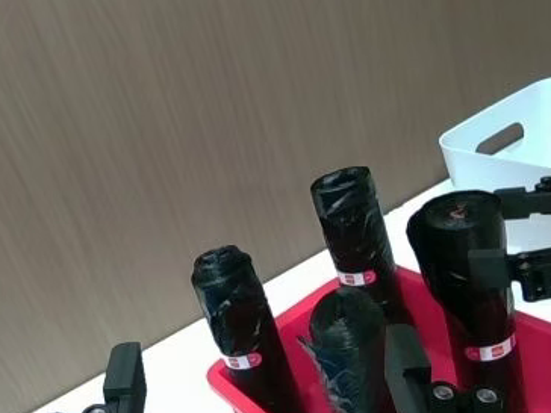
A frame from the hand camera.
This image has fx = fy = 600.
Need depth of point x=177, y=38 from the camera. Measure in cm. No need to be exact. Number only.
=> 54
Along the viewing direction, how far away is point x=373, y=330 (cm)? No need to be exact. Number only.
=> 29
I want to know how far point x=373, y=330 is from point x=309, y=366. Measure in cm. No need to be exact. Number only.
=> 21
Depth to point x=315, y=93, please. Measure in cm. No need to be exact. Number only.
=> 63
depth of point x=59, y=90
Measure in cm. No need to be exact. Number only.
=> 50
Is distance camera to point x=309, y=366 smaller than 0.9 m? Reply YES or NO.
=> YES.
